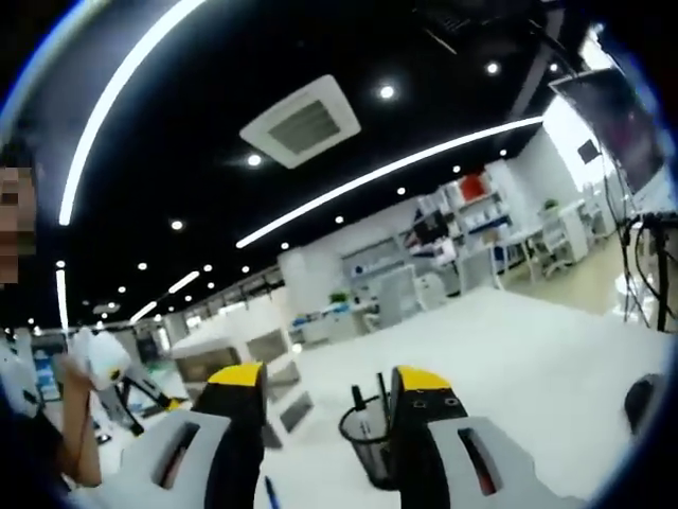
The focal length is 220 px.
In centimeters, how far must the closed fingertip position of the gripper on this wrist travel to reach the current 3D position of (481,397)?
27.8

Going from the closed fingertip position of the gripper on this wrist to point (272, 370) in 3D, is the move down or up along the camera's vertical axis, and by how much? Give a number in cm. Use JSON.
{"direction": "down", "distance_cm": 13.7}

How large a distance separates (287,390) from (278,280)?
18.206 feet

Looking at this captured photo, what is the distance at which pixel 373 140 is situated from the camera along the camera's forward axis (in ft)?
9.178

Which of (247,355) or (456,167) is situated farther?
(456,167)

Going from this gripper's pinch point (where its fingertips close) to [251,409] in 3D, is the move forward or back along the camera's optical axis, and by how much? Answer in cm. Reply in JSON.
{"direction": "back", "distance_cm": 6.0}

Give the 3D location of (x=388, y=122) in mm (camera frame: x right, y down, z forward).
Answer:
(735, -1855, 2491)

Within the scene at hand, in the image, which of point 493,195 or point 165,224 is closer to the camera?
point 165,224

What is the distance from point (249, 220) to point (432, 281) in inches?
119.15

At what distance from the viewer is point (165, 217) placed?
2530 mm

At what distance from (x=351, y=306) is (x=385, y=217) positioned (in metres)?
2.829

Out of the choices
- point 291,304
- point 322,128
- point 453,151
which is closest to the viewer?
point 322,128

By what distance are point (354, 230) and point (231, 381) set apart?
5371mm

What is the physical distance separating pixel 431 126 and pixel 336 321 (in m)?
3.203

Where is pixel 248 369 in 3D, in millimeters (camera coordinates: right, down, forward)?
(-42, 53, 97)

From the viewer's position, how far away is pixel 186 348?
0.343 metres

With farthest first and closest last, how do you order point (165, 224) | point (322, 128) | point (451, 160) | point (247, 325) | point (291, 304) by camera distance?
point (291, 304), point (451, 160), point (165, 224), point (322, 128), point (247, 325)

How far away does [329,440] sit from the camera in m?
0.285

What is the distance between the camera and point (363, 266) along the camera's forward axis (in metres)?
5.206

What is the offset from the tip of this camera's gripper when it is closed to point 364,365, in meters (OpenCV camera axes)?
(0.085, 0.251, 0.491)

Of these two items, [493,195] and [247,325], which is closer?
[247,325]

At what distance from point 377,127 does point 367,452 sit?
3.150m

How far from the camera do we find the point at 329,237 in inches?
216.69

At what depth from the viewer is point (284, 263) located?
5761 mm

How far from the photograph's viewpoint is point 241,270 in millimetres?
5470

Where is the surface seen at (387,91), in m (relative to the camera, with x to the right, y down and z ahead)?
(0.540, -1.695, 1.705)

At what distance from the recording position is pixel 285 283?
18.747ft
